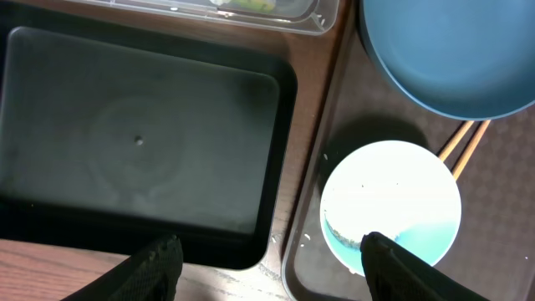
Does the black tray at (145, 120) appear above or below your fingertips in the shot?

Above

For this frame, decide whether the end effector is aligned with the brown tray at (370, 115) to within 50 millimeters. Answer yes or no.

No

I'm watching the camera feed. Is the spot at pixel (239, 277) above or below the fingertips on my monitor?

Below

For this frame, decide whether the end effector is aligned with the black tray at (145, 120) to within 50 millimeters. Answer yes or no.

No

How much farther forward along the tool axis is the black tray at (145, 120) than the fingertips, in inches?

6.9 inches

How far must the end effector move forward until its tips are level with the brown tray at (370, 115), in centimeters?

19.3 centimeters

